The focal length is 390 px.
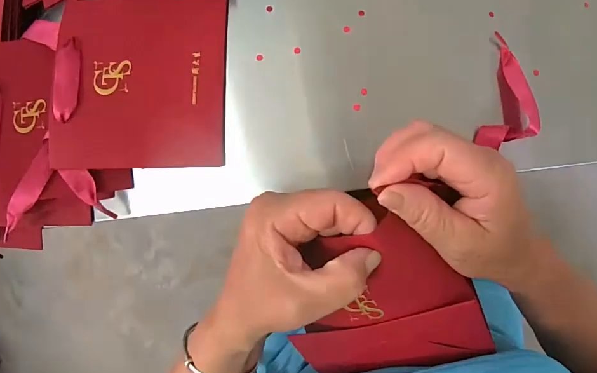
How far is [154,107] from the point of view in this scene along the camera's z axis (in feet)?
0.911

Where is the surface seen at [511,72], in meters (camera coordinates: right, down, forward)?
(0.166, -0.091, 0.266)

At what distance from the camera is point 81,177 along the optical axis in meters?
0.274

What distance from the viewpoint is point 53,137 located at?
0.255 meters

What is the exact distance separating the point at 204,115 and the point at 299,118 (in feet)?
0.238

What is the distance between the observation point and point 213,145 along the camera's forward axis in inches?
11.44

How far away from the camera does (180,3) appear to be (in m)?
0.281

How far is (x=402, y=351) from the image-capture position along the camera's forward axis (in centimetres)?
25.2

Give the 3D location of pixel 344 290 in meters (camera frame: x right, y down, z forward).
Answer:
(0.022, 0.051, 0.187)

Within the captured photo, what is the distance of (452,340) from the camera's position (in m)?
0.234

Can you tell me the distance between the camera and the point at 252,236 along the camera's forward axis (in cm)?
20.6

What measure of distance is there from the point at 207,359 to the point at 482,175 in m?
0.203

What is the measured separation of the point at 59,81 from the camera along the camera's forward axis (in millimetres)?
248

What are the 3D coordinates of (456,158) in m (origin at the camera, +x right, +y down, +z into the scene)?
(0.080, -0.014, 0.187)
